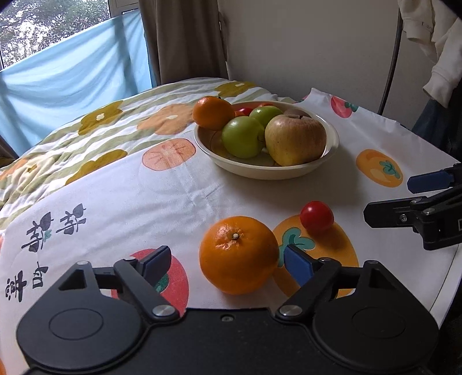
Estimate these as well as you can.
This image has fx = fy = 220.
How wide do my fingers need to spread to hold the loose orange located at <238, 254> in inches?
About 2.2in

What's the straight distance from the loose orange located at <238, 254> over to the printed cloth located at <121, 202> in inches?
About 7.3in

